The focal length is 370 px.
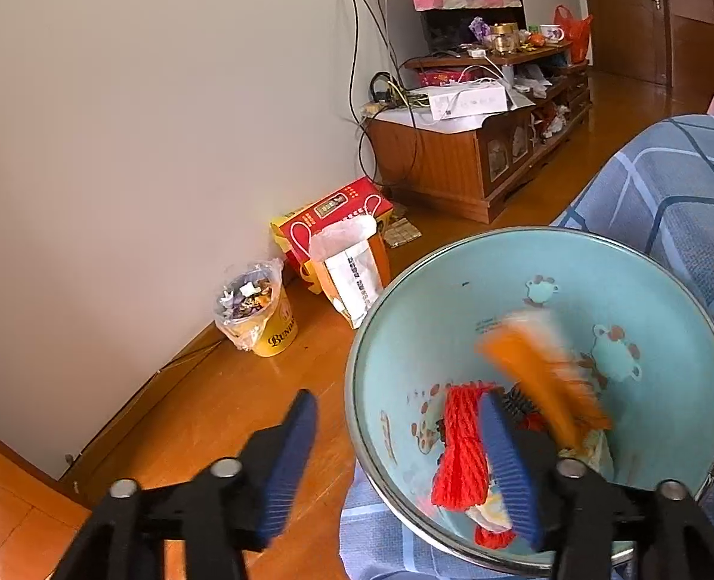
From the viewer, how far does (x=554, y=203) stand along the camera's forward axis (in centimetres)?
124.1

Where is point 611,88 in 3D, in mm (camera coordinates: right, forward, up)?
(2183, 2334, 1859)

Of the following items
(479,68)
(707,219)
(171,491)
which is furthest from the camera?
(479,68)

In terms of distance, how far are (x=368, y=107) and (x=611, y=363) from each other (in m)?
1.29

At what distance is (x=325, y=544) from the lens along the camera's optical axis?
2.110 feet

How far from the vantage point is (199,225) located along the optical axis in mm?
1066

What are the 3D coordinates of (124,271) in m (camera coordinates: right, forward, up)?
(-0.694, 0.936, 0.062)

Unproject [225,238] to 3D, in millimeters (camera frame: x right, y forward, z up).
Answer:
(-430, 1138, 168)

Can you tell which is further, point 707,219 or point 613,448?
point 613,448

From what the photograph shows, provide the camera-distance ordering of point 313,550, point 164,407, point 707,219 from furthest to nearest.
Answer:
point 164,407, point 313,550, point 707,219

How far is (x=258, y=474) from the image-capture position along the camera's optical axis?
0.07 meters

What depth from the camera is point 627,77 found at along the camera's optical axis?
254.0 cm

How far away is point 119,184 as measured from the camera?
852 millimetres

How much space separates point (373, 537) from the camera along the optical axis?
12.08 inches

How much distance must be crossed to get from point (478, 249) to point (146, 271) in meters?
1.03

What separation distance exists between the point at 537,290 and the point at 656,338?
104mm

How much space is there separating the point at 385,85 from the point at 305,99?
0.35m

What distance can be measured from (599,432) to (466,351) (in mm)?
147

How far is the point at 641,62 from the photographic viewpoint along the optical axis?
7.524ft

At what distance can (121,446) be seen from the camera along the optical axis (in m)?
0.97

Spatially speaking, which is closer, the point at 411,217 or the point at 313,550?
the point at 313,550

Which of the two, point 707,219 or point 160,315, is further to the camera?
point 160,315

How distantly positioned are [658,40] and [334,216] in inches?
145.38
